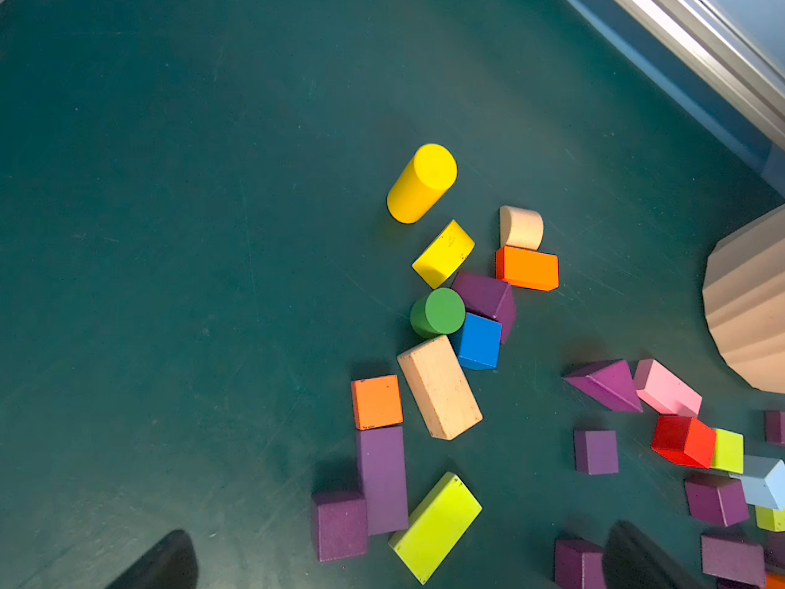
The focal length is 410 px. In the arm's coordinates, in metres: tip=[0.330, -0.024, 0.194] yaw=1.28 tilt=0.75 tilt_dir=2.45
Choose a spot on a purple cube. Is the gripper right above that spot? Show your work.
Purple cube: pixel (339, 523)
Spot straight below the gripper: (299, 447)
Offset right in the picture ≈ 0.021 m
Offset up in the picture ≈ -0.036 m
Picture right, in the arm's axes = (cos(yaw), sin(yaw)) = (cos(1.28), sin(1.28)) = (0.287, 0.958)
Picture up, in the arm's axes = (-sin(yaw), cos(yaw)) = (-0.958, 0.287)
Move = offset right × picture right + offset up × picture up = 0.021 × (0.287, 0.958) + (-0.036) × (-0.958, 0.287) = (0.041, 0.010) m
New position = tip + move = (0.330, -0.024) + (0.041, 0.010) = (0.371, -0.014) m
Length of the move = √(0.041² + 0.010²) = 0.042 m
Lined up (within 0.02 m)? 0.042 ≥ 0.02, so no
